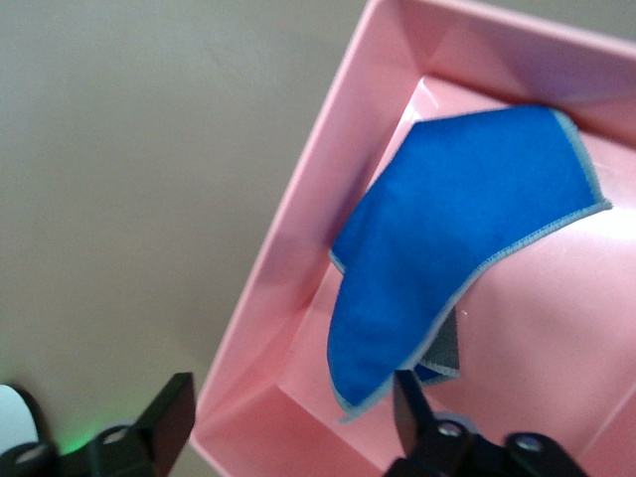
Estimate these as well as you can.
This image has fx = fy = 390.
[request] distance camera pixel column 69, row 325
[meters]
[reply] 0.497 m
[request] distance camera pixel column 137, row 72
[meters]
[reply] 0.419 m
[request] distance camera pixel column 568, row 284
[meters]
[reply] 0.254 m
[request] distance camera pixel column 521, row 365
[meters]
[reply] 0.268 m
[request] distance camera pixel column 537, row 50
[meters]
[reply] 0.196 m
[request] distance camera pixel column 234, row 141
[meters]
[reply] 0.367 m
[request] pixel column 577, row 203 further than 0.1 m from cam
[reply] Yes
